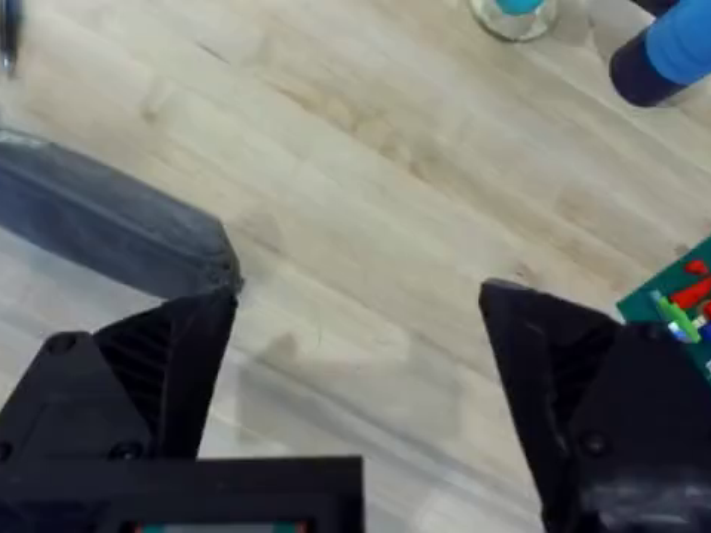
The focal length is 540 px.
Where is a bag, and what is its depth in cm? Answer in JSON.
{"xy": [82, 222], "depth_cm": 38.5}
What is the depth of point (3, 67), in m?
0.47
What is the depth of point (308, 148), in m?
0.51
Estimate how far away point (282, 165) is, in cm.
50.2
